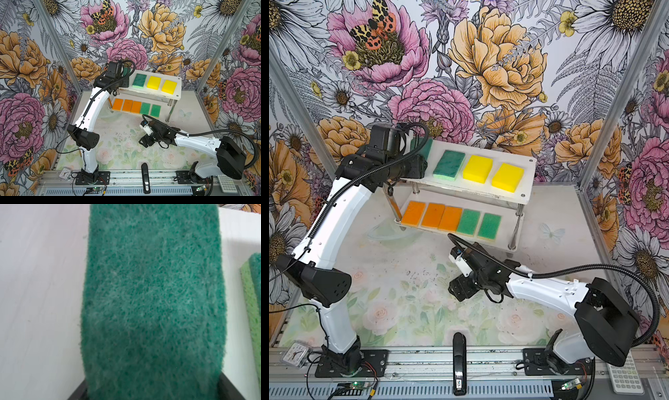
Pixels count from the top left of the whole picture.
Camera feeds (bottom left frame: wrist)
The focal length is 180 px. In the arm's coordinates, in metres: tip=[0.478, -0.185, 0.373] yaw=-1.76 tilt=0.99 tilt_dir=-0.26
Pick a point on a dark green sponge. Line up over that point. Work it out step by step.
Dark green sponge: at (154, 279)
Going straight down, the gripper lands at: (153, 384)
Offset right in the image: about -0.004 m
Offset up in the image: about 0.040 m
Image right, in the arm's axes = (cos(yaw), sin(yaw)) = (cos(-1.76), sin(-1.76)) = (-0.188, -0.982)
Image up, in the arm's axes = (-sin(yaw), cos(yaw)) = (0.982, -0.188)
Move = offset right * image right + offset up * image up = -0.004 * (-0.188, -0.982) + 0.040 * (0.982, -0.188) = (0.040, -0.004) m
Target = tip + move = (0.478, -0.185) + (0.040, -0.004) = (0.518, -0.189) m
Length of the move = sqrt(0.040^2 + (-0.004)^2) = 0.040 m
Lined up before the move (within 0.02 m)? 0.040 >= 0.02, so no
